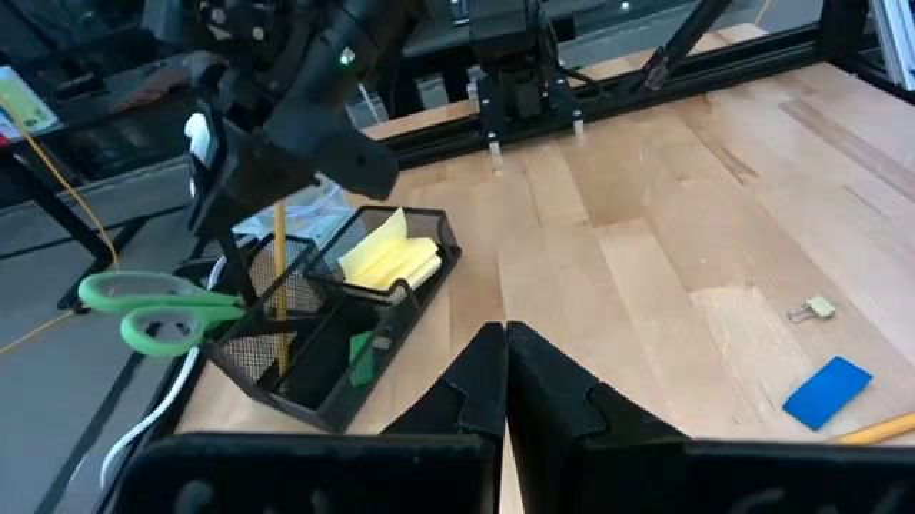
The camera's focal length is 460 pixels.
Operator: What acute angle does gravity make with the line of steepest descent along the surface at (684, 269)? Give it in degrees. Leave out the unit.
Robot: 90
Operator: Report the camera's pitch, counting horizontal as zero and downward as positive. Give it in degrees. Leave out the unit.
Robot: 39
